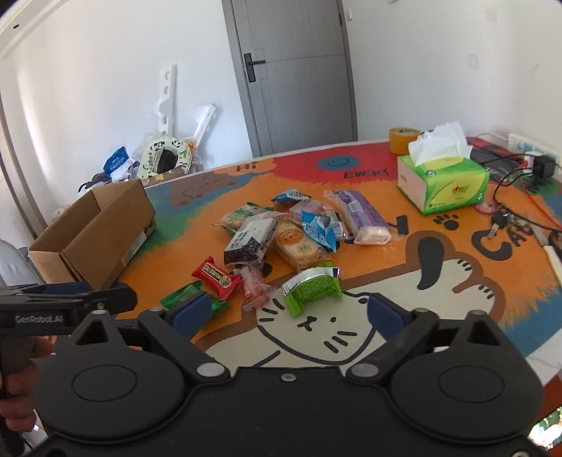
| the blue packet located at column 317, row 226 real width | 3.2 cm |
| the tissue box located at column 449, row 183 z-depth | 31.6 cm |
